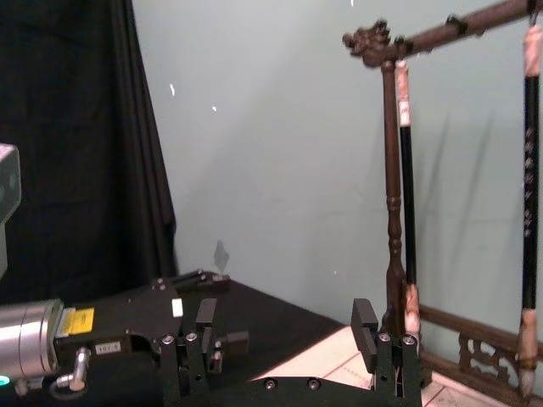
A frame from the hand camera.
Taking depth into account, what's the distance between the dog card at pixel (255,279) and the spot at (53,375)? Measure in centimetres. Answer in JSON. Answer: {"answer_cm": null}
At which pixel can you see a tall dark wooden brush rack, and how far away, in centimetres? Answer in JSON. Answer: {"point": [392, 213], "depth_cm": 30.5}
